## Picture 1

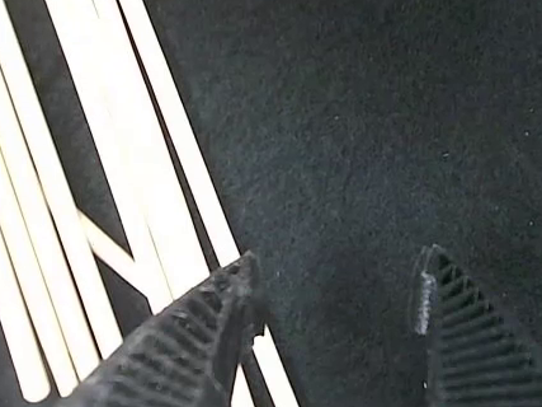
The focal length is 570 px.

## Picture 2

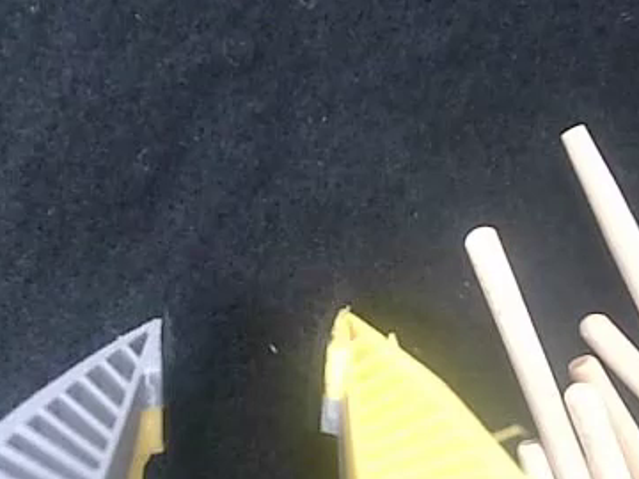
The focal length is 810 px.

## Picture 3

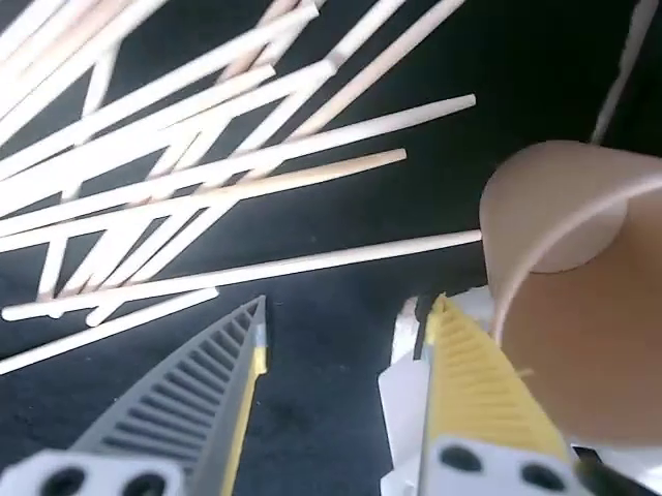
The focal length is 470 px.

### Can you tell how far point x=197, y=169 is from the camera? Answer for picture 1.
6.3 inches

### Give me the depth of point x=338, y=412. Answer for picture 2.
4.7 inches

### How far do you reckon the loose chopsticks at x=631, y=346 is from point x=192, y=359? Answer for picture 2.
3.1 inches

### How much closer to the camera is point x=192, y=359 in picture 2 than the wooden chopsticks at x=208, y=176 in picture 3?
1.8 inches

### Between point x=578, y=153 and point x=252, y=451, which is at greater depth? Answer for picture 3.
point x=252, y=451

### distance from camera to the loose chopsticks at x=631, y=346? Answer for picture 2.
5.9 inches

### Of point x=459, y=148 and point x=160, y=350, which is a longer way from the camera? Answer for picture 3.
point x=160, y=350

